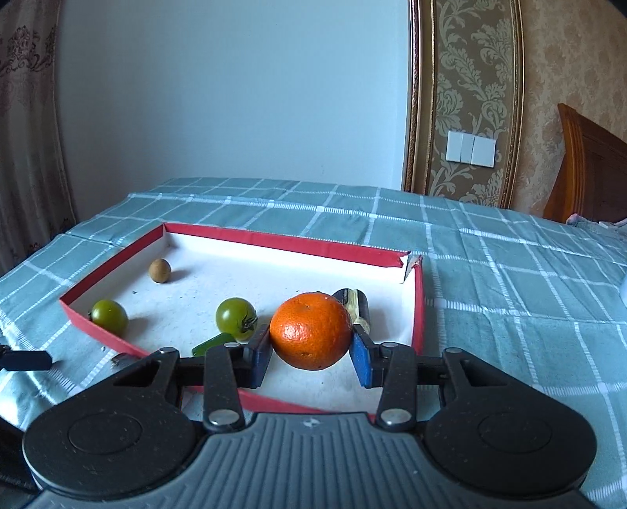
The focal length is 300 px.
The orange tangerine seen at (311, 331) is approximately 3.8 cm in width.
As for the red tray seen at (273, 242) and the light switch seen at (470, 148), the farther away is the light switch.
